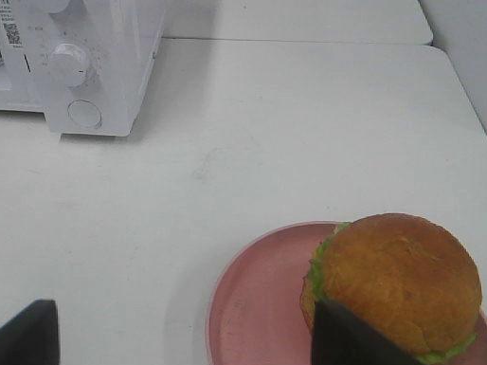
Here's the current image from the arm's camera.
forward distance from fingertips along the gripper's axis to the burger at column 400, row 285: 161 mm
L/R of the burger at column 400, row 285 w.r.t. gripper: right
